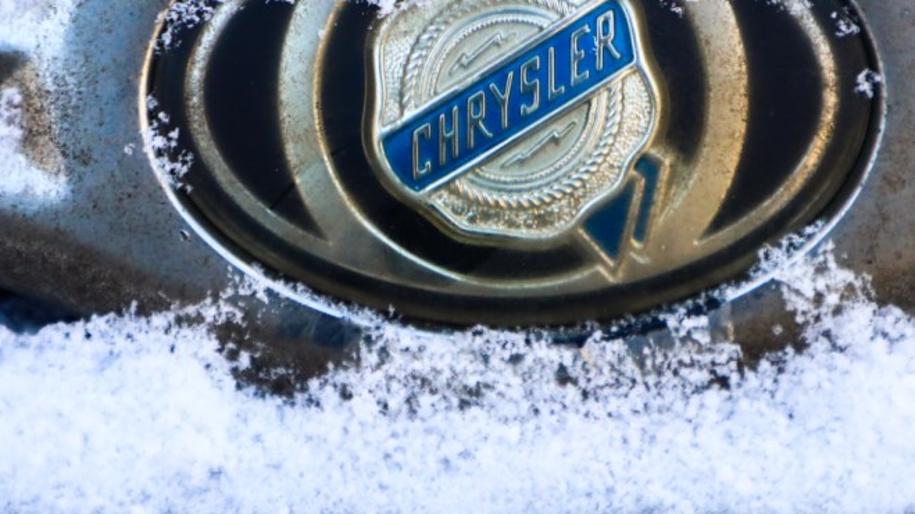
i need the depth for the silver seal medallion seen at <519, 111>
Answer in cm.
14.4 centimeters, roughly.
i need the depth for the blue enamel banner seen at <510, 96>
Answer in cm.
14.4 centimeters, roughly.
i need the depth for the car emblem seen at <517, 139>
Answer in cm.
14.4 centimeters, roughly.
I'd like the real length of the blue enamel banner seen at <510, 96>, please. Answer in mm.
It measures roughly 27 millimeters.
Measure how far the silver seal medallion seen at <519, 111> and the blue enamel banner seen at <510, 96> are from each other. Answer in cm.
About 0.2 centimeters apart.
